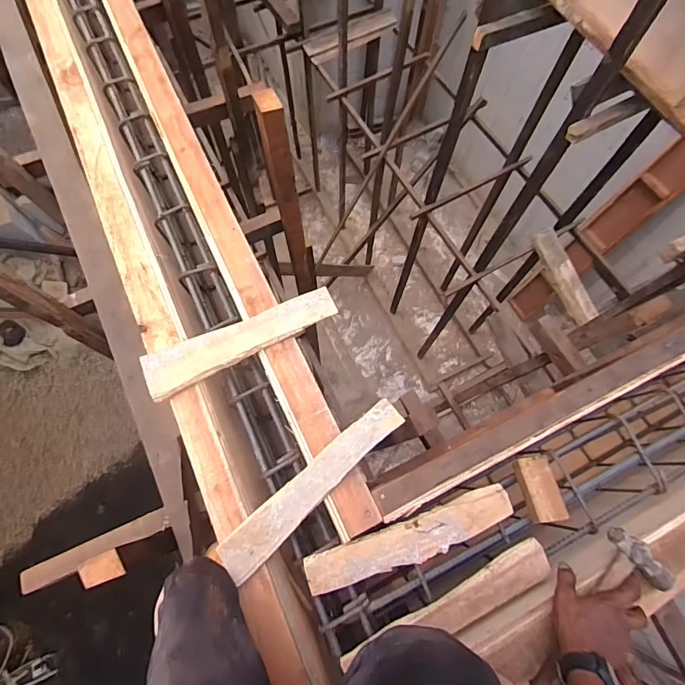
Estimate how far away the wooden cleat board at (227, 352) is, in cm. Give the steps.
Edge pixels: (145, 381), (337, 307)
True span ≈ 36.3 cm
Apparent span = sqrt((337 - 145)^2 + (381 - 307)^2) = 206 px
Focal length ≈ 400 px
Depth = focal length * true span / apparent span = 400 * 36.3 / 206 = 70.5 cm
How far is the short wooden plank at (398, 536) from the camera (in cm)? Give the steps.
Edge pixels: (308, 583), (510, 502)
True span ≈ 34.8 cm
Apparent span = sqrt((510 - 308)^2 + (583 - 502)^2) = 218 px
Depth = focal length * true span / apparent span = 400 * 34.8 / 218 = 63.9 cm
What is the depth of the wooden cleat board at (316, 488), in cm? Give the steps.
Edge pixels: (225, 568), (399, 412)
True span ≈ 36.7 cm
Apparent span = sqrt((399 - 225)^2 + (568 - 412)^2) = 234 px
Depth = focal length * true span / apparent span = 400 * 36.7 / 234 = 62.7 cm
